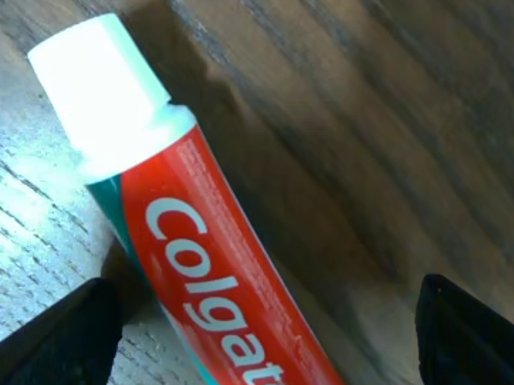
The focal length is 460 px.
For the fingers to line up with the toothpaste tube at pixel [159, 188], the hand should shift 1.4 cm to the left.
